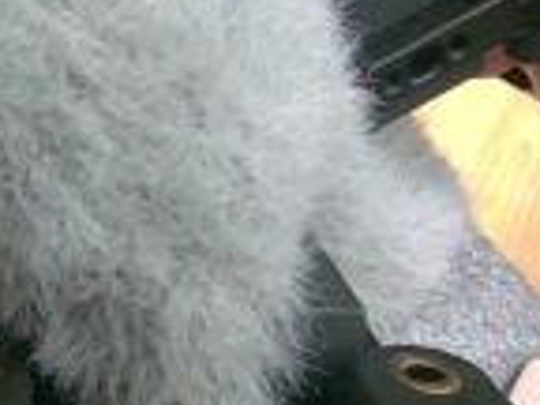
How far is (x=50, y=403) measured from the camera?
0.074 metres

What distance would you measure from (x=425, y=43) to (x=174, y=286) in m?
0.065

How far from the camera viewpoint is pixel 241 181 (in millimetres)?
81

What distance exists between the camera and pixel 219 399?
3.07 inches

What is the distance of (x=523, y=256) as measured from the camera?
411mm

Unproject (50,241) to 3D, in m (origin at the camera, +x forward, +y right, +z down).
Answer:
(0.073, -0.020, 0.004)

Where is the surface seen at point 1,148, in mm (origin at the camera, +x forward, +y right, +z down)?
(72, -25, -5)

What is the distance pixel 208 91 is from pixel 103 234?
0.058 ft

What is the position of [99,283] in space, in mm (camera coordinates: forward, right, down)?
(74, -16, 7)

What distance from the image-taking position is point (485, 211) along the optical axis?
0.422 meters

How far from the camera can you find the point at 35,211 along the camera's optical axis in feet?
0.238

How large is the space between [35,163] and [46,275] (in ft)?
0.035

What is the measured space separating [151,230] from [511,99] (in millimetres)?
445

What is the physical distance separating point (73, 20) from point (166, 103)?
0.039 ft

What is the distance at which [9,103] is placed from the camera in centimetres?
7.2

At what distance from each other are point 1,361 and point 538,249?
376 millimetres

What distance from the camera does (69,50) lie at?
0.242 ft

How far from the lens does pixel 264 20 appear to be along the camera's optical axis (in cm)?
8.7
